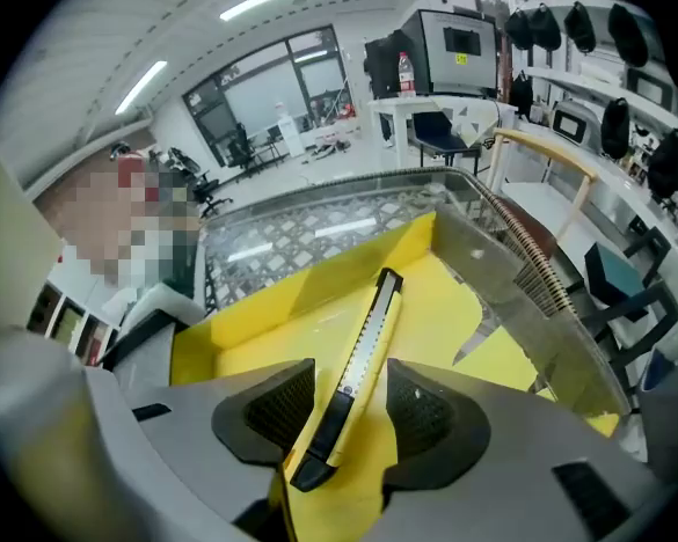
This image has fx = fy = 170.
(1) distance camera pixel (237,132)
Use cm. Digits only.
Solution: 285.2
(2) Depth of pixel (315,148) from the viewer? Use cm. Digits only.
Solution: 322.7
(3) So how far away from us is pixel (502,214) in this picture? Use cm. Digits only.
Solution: 16.6
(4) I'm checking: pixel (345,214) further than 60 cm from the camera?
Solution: nope
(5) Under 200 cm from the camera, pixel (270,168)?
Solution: nope
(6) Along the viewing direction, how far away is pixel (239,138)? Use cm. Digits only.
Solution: 287.7
